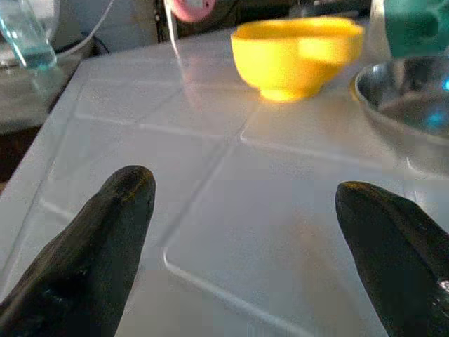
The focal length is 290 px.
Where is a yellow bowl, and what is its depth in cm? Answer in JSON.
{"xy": [285, 57], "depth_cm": 21.8}
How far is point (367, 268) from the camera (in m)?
0.081
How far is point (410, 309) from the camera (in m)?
0.064
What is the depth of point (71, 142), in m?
0.234
